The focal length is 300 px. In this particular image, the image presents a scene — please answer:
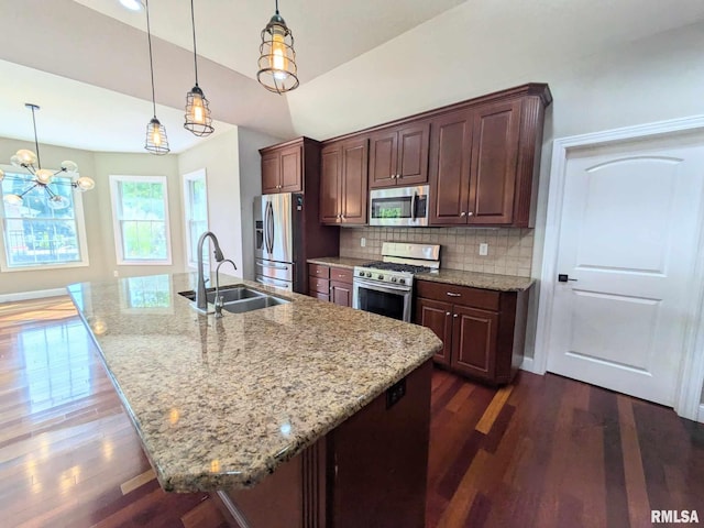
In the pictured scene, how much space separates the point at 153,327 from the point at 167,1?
222 centimetres

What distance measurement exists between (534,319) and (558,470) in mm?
1356

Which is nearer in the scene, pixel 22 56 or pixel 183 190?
pixel 22 56

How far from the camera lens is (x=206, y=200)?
4.73 m

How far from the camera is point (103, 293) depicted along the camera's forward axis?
1977mm

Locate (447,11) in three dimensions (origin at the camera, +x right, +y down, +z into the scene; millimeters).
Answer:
(662, -1757, 2100)

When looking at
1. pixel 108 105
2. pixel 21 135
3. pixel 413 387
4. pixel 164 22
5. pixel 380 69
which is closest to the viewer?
pixel 413 387

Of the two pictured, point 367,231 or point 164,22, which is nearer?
point 164,22

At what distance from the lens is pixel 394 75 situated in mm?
2754

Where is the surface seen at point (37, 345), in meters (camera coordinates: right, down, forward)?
(-3.36, 0.88, 3.23)

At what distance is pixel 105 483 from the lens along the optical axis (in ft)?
5.15

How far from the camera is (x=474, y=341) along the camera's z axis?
249 cm

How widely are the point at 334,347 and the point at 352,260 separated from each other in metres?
2.76

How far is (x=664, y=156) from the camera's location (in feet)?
7.03

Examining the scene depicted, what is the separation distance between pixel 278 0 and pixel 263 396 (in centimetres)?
247

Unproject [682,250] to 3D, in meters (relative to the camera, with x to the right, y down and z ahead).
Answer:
(2.31, -0.10, 2.11)

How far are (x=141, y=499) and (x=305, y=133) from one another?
12.9ft

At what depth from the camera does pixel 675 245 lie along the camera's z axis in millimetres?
2131

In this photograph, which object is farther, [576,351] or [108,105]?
[108,105]

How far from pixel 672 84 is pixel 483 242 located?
1.60 meters

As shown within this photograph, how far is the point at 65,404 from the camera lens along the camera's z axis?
222 cm

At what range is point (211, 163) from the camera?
4.55 m

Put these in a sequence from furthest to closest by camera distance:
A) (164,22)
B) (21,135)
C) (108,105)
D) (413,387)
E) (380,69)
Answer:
(21,135), (108,105), (380,69), (164,22), (413,387)
